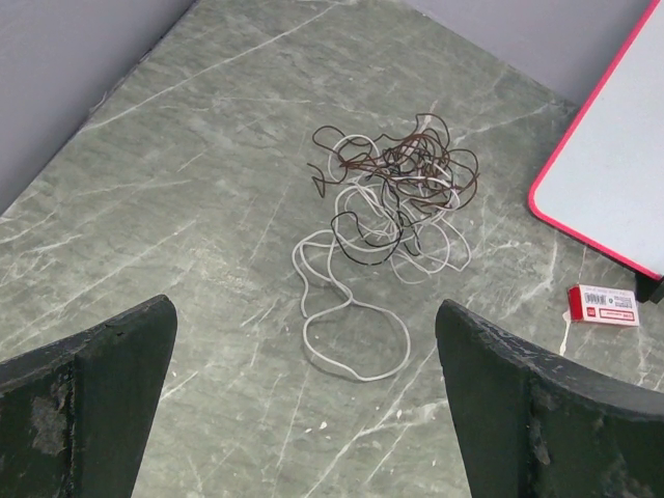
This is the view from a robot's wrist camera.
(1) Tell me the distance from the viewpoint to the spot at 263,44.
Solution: 48.3 centimetres.
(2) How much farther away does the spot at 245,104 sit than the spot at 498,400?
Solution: Around 35.3 centimetres deeper.
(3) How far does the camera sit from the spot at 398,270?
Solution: Maybe 43.0 centimetres.
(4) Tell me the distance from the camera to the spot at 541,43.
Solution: 54.1 centimetres from the camera.
